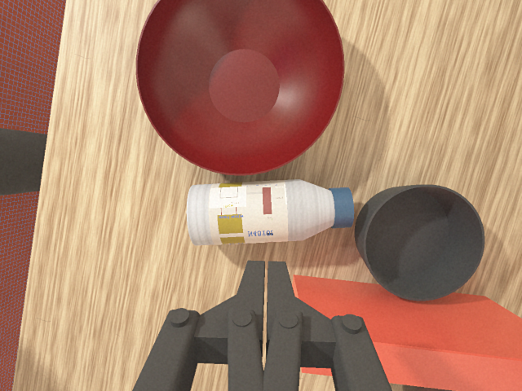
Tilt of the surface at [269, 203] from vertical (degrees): 67 deg
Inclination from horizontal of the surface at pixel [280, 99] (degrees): 28 deg
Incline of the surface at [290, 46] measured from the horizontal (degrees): 33 deg
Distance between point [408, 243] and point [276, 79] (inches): 6.6 in
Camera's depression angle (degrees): 84 deg
